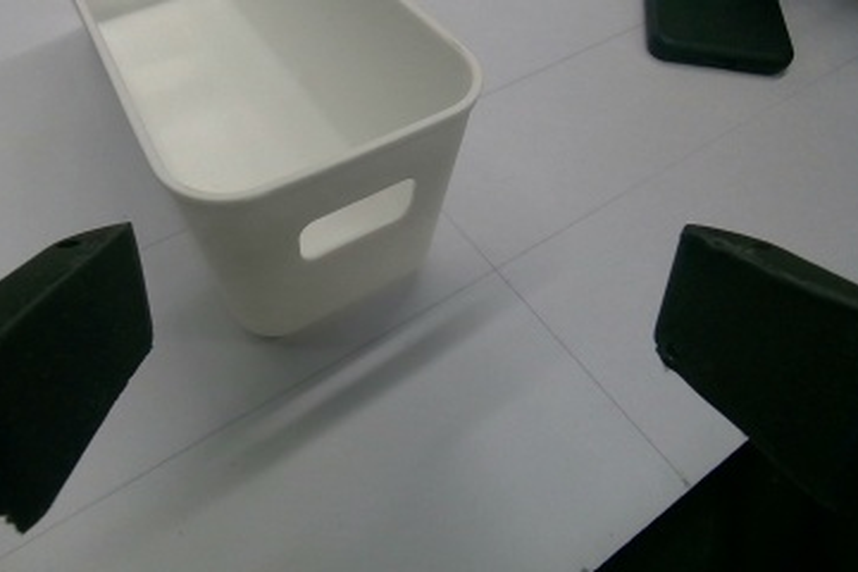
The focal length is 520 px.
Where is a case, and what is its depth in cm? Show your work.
Location: (716, 29)
Edges: (647, 38), (790, 38)
Size in the image = 790 - 647 = 143 px
True size ≈ 8.3 cm
Depth = focal length · true size / size in the image = 520 · 8.3 / 143 = 30.2 cm
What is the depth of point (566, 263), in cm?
23.0
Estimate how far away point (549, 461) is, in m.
0.19
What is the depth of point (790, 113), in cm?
28.3
